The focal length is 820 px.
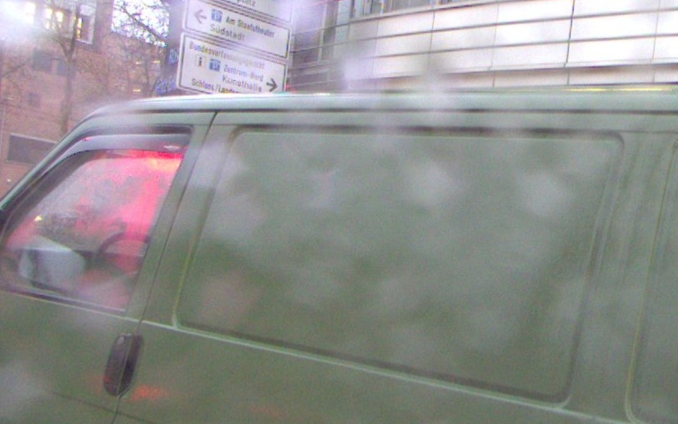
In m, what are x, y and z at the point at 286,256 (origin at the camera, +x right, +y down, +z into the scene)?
(-0.12, 0.10, 1.99)

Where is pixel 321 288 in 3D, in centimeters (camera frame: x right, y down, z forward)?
(-4, 16, 184)

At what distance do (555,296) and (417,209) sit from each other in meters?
0.33

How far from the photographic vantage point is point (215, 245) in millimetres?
2172

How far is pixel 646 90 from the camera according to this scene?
1.60 m

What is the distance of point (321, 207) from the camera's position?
196cm

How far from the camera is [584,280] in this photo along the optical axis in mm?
1353

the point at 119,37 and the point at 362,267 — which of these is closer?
the point at 362,267

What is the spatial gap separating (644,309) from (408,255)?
1.69 ft

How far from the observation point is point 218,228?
2195 millimetres

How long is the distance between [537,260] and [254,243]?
34.4 inches

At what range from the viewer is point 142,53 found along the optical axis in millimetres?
16482

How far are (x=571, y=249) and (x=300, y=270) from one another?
2.15 feet

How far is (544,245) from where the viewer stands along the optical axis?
1443 mm

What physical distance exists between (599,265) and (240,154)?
1.14m

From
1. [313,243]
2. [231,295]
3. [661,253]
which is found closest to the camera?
[661,253]

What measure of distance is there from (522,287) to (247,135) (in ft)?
3.27

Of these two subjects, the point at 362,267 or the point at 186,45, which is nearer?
the point at 362,267

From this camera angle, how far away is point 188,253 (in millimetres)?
2184

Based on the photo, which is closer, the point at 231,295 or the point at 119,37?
the point at 231,295

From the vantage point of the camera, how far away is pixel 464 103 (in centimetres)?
184

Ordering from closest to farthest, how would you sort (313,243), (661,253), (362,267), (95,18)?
(661,253) < (362,267) < (313,243) < (95,18)

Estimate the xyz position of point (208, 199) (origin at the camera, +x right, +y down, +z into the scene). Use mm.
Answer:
(-323, -25, 2245)
